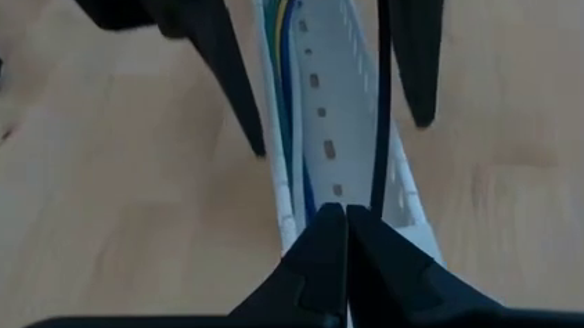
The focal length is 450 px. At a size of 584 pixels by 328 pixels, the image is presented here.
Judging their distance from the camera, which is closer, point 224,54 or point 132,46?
point 224,54

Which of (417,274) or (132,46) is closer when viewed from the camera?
(417,274)

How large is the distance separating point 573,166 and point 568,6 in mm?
124

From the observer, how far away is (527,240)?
0.636 ft

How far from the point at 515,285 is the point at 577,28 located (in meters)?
0.170

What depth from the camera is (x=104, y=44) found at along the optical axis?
31.3 cm

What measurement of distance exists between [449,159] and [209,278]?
127 mm

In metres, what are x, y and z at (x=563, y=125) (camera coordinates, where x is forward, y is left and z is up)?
(0.224, -0.137, 0.019)

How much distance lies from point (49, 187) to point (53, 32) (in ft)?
0.474

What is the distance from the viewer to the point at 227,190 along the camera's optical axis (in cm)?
23.0

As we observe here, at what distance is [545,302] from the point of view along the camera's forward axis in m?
0.179

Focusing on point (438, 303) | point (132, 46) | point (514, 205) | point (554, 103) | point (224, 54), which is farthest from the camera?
point (132, 46)

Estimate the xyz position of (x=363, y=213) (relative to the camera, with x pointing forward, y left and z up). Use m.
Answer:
(0.098, -0.015, -0.011)

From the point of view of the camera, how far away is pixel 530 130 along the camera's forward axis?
22.5 centimetres

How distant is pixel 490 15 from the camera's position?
27.8cm

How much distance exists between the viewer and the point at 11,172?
25.7 centimetres

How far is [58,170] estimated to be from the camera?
0.253 metres

